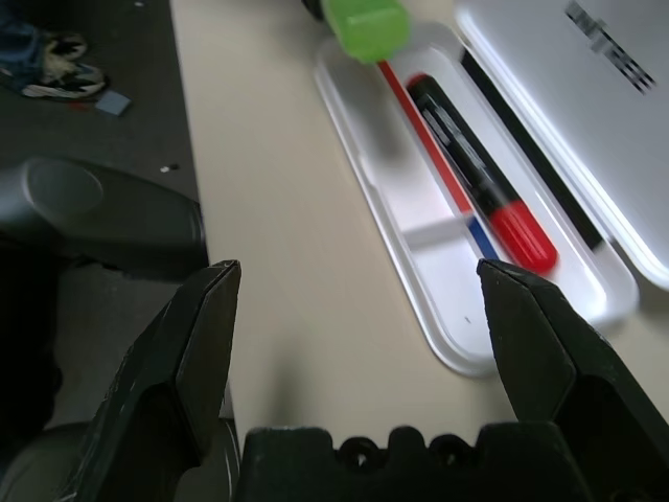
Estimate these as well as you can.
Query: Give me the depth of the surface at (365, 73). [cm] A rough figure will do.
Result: 24cm.
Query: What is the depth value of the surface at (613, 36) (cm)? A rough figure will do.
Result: 16cm.
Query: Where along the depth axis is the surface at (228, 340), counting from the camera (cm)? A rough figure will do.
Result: 11cm.
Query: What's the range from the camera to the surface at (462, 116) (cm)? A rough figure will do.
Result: 22cm.
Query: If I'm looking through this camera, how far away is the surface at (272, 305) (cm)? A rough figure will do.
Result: 17cm.
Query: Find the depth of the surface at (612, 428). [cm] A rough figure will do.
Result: 7cm.
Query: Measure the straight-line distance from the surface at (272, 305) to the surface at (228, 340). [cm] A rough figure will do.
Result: 6cm.
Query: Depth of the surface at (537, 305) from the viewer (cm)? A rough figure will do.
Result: 9cm.
